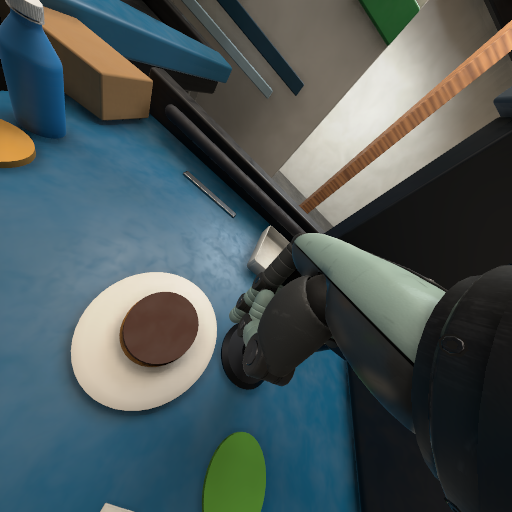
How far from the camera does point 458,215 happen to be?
0.395ft

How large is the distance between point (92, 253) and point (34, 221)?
87 mm

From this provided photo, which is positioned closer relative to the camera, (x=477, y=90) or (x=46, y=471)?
(x=46, y=471)

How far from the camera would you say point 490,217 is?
0.382ft

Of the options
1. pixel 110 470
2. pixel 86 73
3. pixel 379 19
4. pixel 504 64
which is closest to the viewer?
pixel 110 470

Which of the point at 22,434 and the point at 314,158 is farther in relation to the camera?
the point at 314,158

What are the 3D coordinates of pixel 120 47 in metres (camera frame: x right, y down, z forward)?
(-0.440, -0.677, 0.585)

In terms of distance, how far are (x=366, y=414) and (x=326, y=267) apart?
59.3 cm

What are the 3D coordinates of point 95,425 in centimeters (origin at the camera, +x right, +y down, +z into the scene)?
(-19.7, 20.8, 22.1)

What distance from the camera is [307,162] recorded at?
11.836 feet

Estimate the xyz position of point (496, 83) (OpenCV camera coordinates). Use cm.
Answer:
(323.2, -231.8, 242.1)

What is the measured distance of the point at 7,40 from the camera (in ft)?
0.83

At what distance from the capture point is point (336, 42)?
110.5cm

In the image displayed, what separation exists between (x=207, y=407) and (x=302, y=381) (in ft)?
0.82

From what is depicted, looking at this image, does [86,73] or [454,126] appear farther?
[454,126]

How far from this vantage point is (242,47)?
48.39 inches

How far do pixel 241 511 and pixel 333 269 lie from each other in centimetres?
41.0

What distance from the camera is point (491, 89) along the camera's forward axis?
2.46 metres

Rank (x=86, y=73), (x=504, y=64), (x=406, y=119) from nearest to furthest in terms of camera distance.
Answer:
(x=86, y=73) → (x=406, y=119) → (x=504, y=64)

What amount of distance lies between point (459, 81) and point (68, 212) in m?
3.08

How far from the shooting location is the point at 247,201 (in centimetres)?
68.4

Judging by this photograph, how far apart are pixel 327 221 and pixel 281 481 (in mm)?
4354

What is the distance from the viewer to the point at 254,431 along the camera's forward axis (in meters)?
0.33
